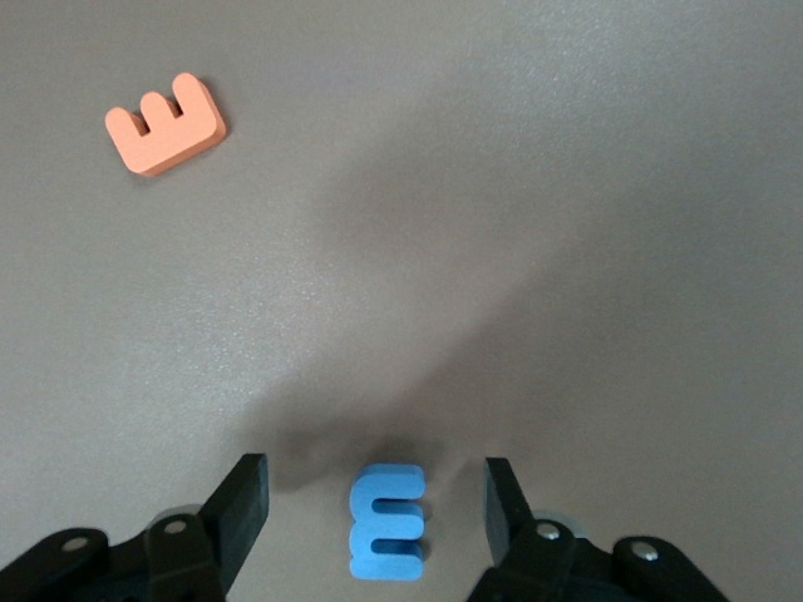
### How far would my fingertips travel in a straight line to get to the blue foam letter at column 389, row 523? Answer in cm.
1.3 cm

